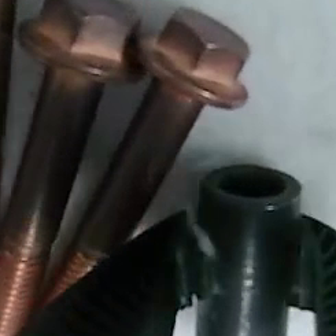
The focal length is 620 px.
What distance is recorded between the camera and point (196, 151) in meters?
0.13

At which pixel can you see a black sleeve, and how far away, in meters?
(247, 280), 0.113 meters

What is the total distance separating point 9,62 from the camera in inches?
4.69

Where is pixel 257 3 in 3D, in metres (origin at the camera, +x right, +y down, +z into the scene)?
(0.017, -0.031, 0.114)

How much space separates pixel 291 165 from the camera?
0.12m

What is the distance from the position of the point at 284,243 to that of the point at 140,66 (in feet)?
0.14

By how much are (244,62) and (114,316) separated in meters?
0.05

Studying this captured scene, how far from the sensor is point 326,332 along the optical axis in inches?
3.74

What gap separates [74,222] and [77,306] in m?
0.03

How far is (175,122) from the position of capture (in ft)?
0.38

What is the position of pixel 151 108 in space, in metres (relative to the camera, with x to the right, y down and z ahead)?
(-0.003, -0.011, 0.117)

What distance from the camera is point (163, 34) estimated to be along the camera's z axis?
4.32 inches

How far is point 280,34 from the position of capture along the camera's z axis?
4.53 inches

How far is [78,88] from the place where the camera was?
0.11 metres

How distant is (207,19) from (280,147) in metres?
0.03
